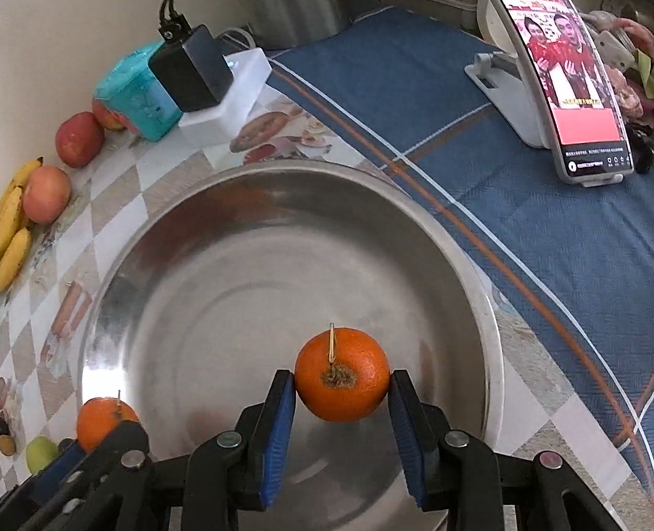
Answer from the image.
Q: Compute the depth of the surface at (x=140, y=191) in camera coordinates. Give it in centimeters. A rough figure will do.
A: I'd estimate 25 cm.
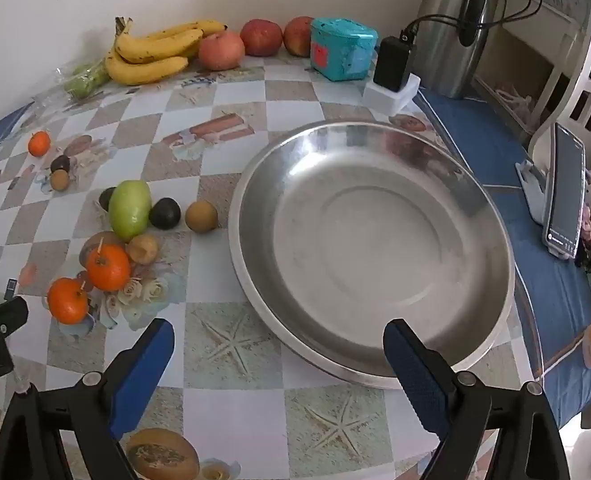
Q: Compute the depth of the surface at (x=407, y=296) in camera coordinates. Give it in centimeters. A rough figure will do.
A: I'd estimate 19 cm.
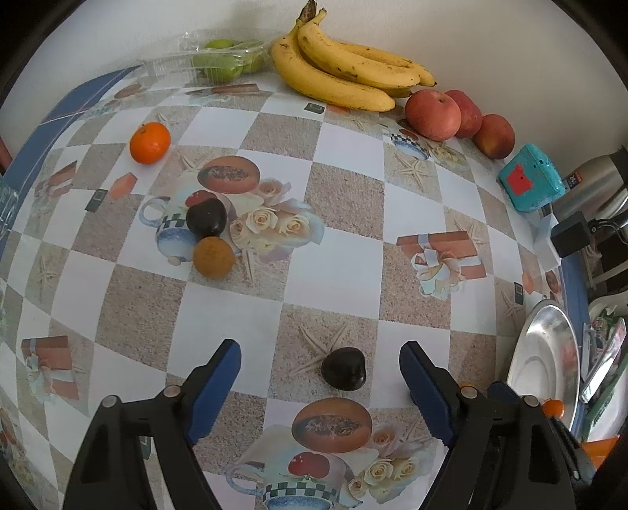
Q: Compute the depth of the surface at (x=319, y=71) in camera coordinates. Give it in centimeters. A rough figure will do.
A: I'd estimate 20 cm.
